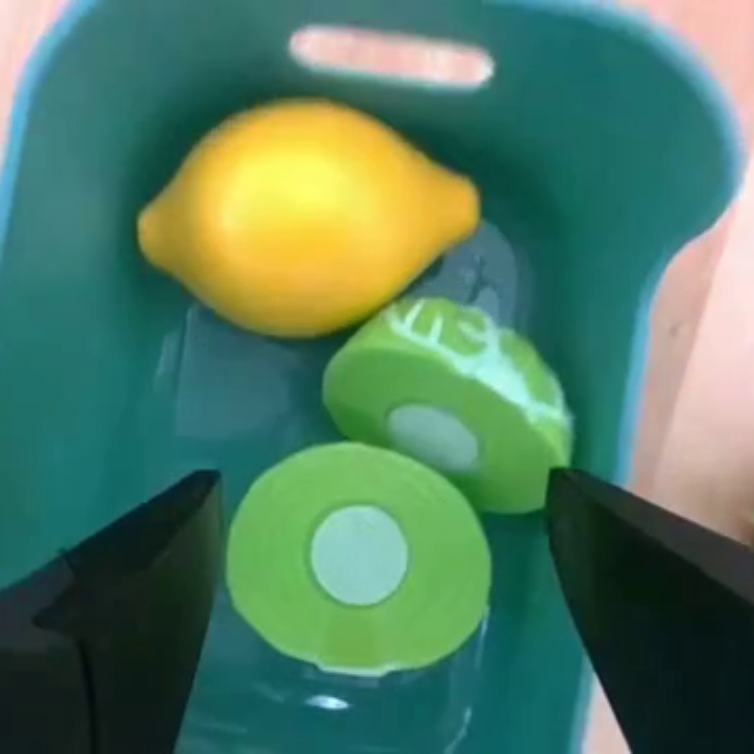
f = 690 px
Compared to 0.03 metres, is the yellow lemon wider?
Answer: Yes.
Estimate how far from the lens the yellow lemon is. Give it in m.
Answer: 0.113 metres.
